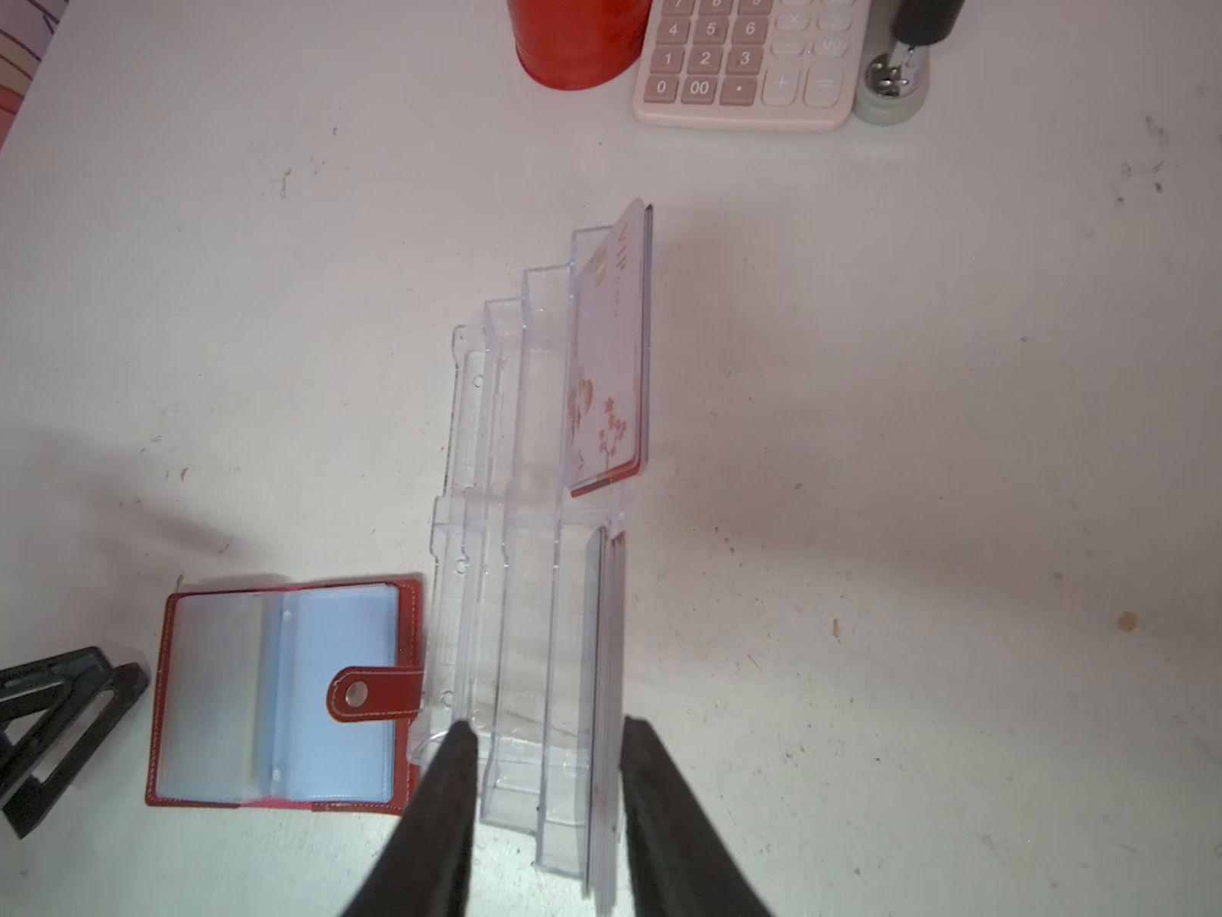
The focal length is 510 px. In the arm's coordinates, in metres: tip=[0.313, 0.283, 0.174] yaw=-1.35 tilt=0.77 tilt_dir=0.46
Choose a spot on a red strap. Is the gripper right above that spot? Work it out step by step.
Red strap: at (390, 689)
Going straight down, the gripper lands at: (613, 665)
Offset right in the image ≈ -0.098 m
Offset up in the image ≈ -0.009 m
Image right, in the arm's axes = (cos(yaw), sin(yaw)) = (cos(-1.35), sin(-1.35)) = (0.219, -0.976)
Image up, in the arm's axes = (-sin(yaw), cos(yaw)) = (0.976, 0.219)
Move = offset right × image right + offset up × image up = -0.098 × (0.219, -0.976) + (-0.009) × (0.976, 0.219) = (-0.030, 0.094) m
Goal = tip + move = (0.313, 0.283) + (-0.030, 0.094) = (0.283, 0.377) m
Length of the move = √((-0.030)² + 0.094²) = 0.099 m
Lined up (within 0.02 m)? 0.099 ≥ 0.02, so no
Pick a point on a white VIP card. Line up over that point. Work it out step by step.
White VIP card: at (609, 284)
Going straight down, the gripper lands at: (613, 665)
Offset right in the image ≈ 0.012 m
Offset up in the image ≈ 0.128 m
Image right, in the arm's axes = (cos(yaw), sin(yaw)) = (cos(-1.35), sin(-1.35)) = (0.219, -0.976)
Image up, in the arm's axes = (-sin(yaw), cos(yaw)) = (0.976, 0.219)
Move = offset right × image right + offset up × image up = 0.012 × (0.219, -0.976) + 0.128 × (0.976, 0.219) = (0.128, 0.016) m
Goal = tip + move = (0.313, 0.283) + (0.128, 0.016) = (0.441, 0.299) m
Length of the move = √(0.128² + 0.016²) = 0.129 m
Lined up to begin with (within 0.02 m)? 0.129 ≥ 0.02, so no
